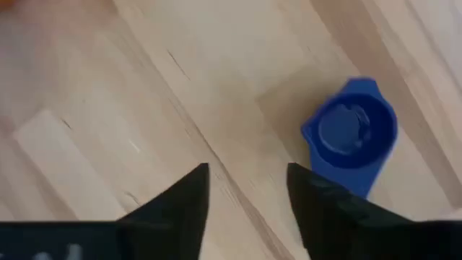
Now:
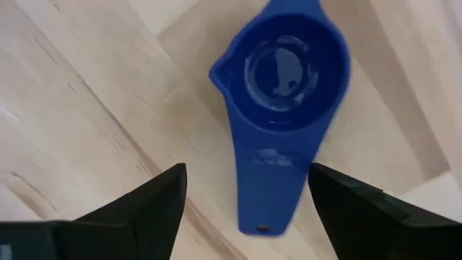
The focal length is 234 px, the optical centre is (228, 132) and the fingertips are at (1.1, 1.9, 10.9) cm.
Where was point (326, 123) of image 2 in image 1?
[378, 167]
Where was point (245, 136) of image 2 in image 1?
[320, 172]
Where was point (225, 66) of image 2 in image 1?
[311, 125]
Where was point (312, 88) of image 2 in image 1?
[367, 139]
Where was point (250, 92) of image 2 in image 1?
[322, 140]
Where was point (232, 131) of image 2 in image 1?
[312, 166]
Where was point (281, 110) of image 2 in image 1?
[345, 153]
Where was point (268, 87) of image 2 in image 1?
[336, 138]
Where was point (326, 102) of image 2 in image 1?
[379, 150]
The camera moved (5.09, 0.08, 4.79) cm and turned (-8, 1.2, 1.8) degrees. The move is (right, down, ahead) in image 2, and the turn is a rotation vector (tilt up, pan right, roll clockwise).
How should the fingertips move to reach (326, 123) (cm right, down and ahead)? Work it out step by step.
Same point in image 1: (378, 167)
Lens distortion: small
With the camera's turn undone = (378, 167) rotated by (8, -1.2, -1.8) degrees = (370, 129)
Disparity in x = 370 - 326 = 44 px
Pixels from centre = 370 - 228 = 142 px
Depth = (focal length × move right - pixels from centre × move ahead) / disparity = (234 × 5.09 - 142 × 4.79) / 44 = (1191.06 - 680.18) / 44 = 510.88 / 44 = 11.6 cm
Right of the camera = (x - centre x) × depth / focal length = (326 - 228) × 11.6 / 234 = 4.9 cm
Down from the camera = (y - centre y) × depth / focal length = (123 - 132) × 11.6 / 234 = -0.4 cm
From the fingertips = (right, down, depth) - fingertips = (4.9, -0.4, 11.6) - (1.1, 1.9, 10.9) = (3.8, -2.3, 0.7) cm
Between the fingers? no
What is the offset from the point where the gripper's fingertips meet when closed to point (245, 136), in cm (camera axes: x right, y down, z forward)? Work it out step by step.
Same point in image 1: (320, 172)
Lens distortion: small
With the camera's turn undone = (320, 172) rotated by (8, -1.2, -1.8) degrees = (314, 136)
Disparity in x = 314 - 245 = 69 px
Pixels from centre = 314 - 228 = 86 px
Depth = (focal length × move right - pixels from centre × move ahead) / disparity = (234 × 5.09 - 86 × 4.79) / 69 = (1191.06 - 411.94) / 69 = 779.12 / 69 = 11.3 cm
Right of the camera = (x - centre x) × depth / focal length = (245 - 228) × 11.3 / 234 = 0.8 cm
Down from the camera = (y - centre y) × depth / focal length = (136 - 132) × 11.3 / 234 = 0.2 cm
From the fingertips = (right, down, depth) - fingertips = (0.8, 0.2, 11.3) - (1.1, 1.9, 10.9) = (-0.3, -1.7, 0.4) cm
Between the fingers? maybe
